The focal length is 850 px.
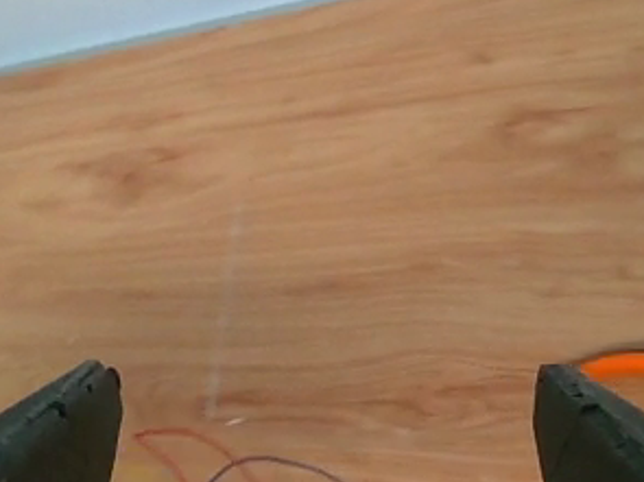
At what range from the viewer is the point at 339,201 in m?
0.56

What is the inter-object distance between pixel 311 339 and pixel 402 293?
0.205 ft

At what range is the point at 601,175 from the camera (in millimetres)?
486

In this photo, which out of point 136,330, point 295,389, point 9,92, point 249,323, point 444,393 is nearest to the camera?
point 444,393

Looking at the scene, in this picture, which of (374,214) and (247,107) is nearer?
(374,214)

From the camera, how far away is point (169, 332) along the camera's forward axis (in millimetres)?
569

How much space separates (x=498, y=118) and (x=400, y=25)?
13.3 cm

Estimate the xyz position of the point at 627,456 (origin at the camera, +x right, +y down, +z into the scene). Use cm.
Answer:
(3.8, 2.7, 10.3)

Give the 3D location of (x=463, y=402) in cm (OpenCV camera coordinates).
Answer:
(7.5, 8.6, 44.8)

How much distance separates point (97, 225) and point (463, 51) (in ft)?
1.00

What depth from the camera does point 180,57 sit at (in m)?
0.73

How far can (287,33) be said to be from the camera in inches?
26.97

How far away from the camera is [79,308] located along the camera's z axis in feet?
2.04

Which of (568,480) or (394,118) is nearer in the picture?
(568,480)

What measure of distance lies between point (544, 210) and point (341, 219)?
0.13 meters

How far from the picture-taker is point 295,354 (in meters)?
0.51

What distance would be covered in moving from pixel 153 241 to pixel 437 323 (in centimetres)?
24.2

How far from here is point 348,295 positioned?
51.9 cm

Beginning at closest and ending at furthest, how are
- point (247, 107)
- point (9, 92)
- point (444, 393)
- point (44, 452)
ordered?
point (44, 452) → point (444, 393) → point (247, 107) → point (9, 92)

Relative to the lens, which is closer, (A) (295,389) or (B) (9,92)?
(A) (295,389)

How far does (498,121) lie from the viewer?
54.1 centimetres

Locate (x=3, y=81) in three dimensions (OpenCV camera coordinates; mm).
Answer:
(-316, -158, 849)

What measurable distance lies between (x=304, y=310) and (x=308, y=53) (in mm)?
229
